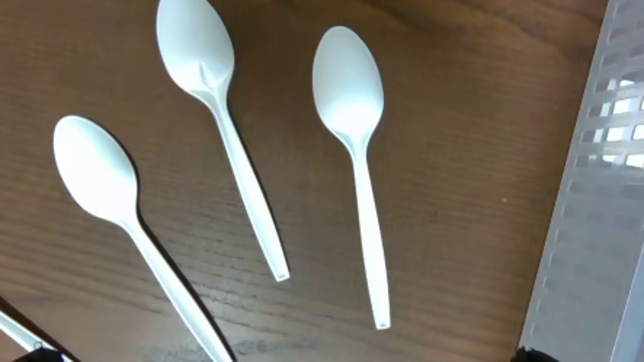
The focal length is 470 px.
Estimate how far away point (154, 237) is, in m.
0.265
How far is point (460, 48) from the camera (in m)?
0.257
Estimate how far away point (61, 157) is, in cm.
25.8
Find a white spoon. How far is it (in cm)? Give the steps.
Position in the image: (345, 71)
Opposite edges: (337, 26), (387, 327)
Apparent span = √((387 - 337)² + (327 - 26)²) = 305 px
Actual span ≈ 17.0 cm
Distance = focal length · actual span / apparent span = 470 · 17.0 / 305 = 26.2 cm
